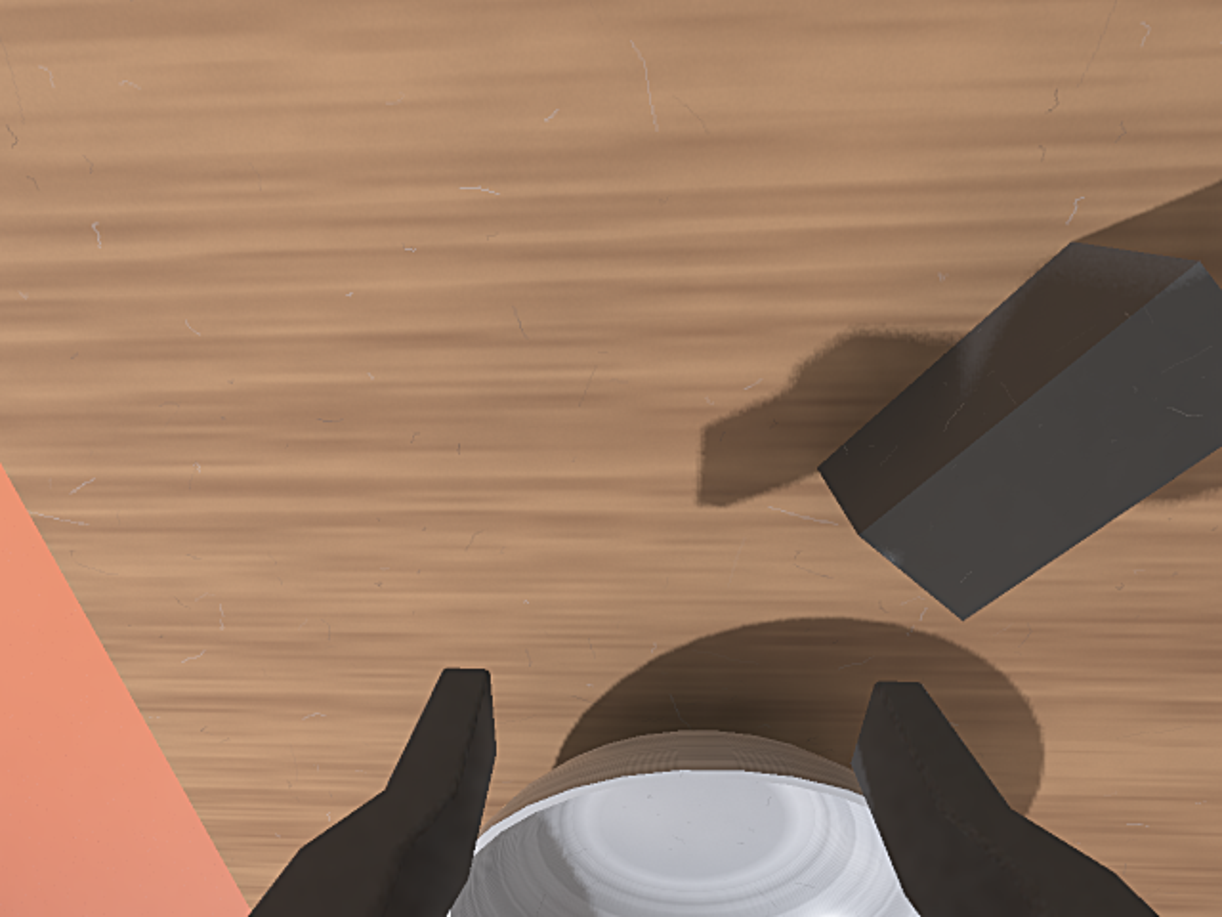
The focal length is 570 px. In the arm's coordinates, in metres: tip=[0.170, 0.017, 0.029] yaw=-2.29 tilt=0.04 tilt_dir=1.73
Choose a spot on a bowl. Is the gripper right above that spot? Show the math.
Bowl: pixel (686, 837)
Where the gripper would land: (663, 541)
Gap right in the picture ≈ 0.016 m
Gap up in the picture ≈ -0.124 m
Picture right, in the arm's axes = (cos(yaw), sin(yaw)) = (cos(-2.29), sin(-2.29)) = (-0.659, -0.752)
Picture up, in the arm's axes = (-sin(yaw), cos(yaw)) = (0.752, -0.659)
Move = gap right · picture right + gap up · picture up = 0.016 · (-0.659, -0.752) + (-0.124) · (0.752, -0.659) = (-0.104, 0.070) m
Goal = tip + move = (0.170, 0.017) + (-0.104, 0.070) = (0.066, 0.087) m
Length of the move = √((-0.104)² + 0.070²) = 0.125 m
Lined up (within 0.02 m)? 0.125 ≥ 0.02, so no
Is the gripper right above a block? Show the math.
Block: pixel (1039, 423)
Where the gripper would land: (663, 541)
Gap right in the picture ≈ 0.064 m
Gap up in the picture ≈ 0.050 m
Picture right, in the arm's axes = (cos(yaw), sin(yaw)) = (cos(-2.29), sin(-2.29)) = (-0.659, -0.752)
Picture up, in the arm's axes = (-sin(yaw), cos(yaw)) = (0.752, -0.659)
Move = gap right · picture right + gap up · picture up = 0.064 · (-0.659, -0.752) + 0.050 · (0.752, -0.659) = (-0.005, -0.081) m
Goal = tip + move = (0.170, 0.017) + (-0.005, -0.081) = (0.165, -0.064) m
Length of the move = √((-0.005)² + (-0.081)²) = 0.081 m
Lined up (within 0.02 m)? 0.081 ≥ 0.02, so no
